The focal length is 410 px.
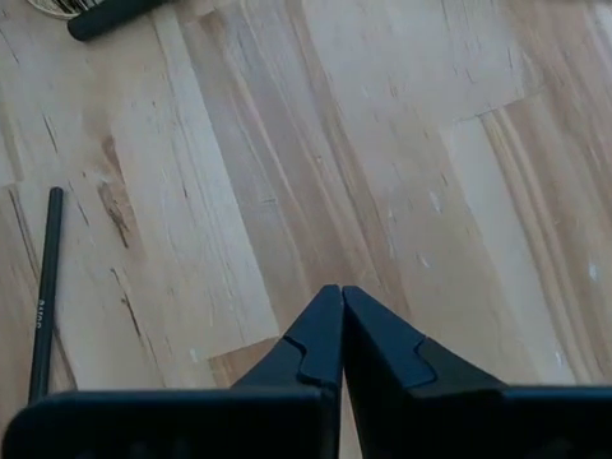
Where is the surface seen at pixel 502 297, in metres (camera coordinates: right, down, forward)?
(0.076, 0.026, 0.159)

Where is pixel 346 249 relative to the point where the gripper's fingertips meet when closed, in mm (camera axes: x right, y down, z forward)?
(5, -11, 58)

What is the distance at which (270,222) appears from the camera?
171 millimetres

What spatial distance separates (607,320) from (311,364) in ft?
0.474

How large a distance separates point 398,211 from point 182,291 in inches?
3.72

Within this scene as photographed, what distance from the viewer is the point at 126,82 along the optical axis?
0.608 feet

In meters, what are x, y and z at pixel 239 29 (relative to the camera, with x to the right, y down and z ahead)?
(-0.030, -0.088, 0.183)

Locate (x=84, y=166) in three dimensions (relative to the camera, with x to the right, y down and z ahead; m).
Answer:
(-0.098, -0.028, 0.183)

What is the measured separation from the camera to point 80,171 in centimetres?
18.3

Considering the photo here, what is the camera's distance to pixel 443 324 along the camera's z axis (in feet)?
0.524

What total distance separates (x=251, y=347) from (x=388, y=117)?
109 millimetres

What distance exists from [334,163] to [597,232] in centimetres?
10.6

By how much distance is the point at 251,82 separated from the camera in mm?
180

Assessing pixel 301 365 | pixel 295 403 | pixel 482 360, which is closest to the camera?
pixel 295 403

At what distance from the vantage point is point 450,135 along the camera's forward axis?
0.168 m

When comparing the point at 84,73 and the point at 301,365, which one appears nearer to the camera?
the point at 301,365

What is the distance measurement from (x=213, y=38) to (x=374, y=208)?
104 millimetres

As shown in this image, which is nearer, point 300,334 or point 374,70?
point 300,334

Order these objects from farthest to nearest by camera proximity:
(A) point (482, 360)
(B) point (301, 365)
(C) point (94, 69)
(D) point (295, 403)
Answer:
(C) point (94, 69)
(A) point (482, 360)
(B) point (301, 365)
(D) point (295, 403)

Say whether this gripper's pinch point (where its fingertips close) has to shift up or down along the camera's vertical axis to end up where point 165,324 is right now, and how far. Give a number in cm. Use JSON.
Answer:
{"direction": "down", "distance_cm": 2.0}

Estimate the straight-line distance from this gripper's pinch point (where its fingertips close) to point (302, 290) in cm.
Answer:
5.9

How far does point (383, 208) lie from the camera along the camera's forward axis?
6.59 inches

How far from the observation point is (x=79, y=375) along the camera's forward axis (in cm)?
17.2

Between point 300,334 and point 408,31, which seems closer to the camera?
point 300,334

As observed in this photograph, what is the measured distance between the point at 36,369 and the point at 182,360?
6.4 cm

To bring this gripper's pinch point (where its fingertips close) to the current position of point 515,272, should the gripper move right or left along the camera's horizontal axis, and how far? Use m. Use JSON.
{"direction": "right", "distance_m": 0.070}

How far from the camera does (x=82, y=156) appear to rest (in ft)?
0.602
